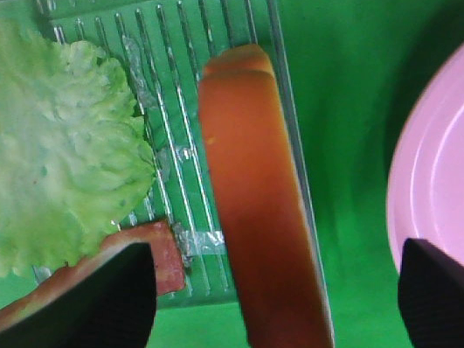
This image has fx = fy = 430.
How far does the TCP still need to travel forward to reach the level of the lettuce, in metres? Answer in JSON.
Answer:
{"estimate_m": 0.105}
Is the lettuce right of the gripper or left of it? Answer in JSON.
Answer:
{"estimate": "left"}
